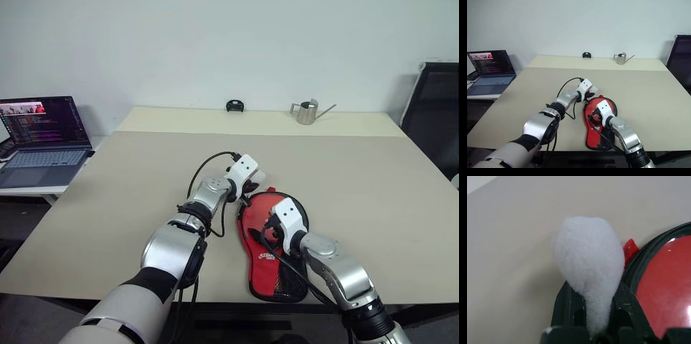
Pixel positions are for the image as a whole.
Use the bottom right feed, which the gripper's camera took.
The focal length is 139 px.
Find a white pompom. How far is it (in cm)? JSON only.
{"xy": [587, 267], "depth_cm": 6.0}
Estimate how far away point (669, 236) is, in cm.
12.5
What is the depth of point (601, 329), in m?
0.065
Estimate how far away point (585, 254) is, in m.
0.060
